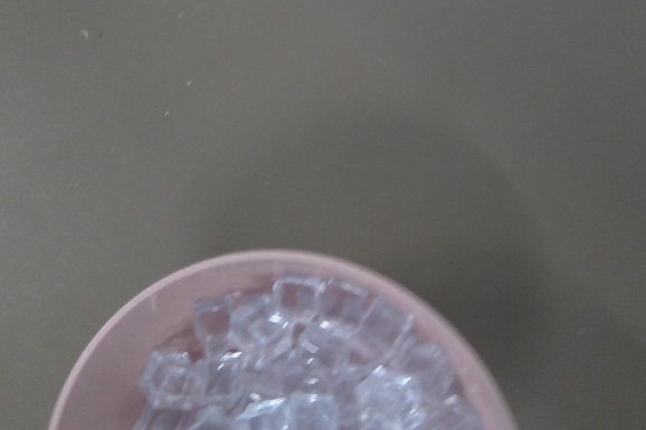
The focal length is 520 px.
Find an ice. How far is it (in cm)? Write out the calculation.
Location: (314, 412)
Edges: (288, 411), (338, 411)
Size in the image = 338 - 288 = 50 px
Physical size: about 2.3 cm
Depth = focal length * physical size / size in the image = 520 * 2.3 / 50 = 23.9 cm
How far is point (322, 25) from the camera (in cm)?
33.9
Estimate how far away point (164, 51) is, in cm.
34.7
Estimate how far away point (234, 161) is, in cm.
33.0
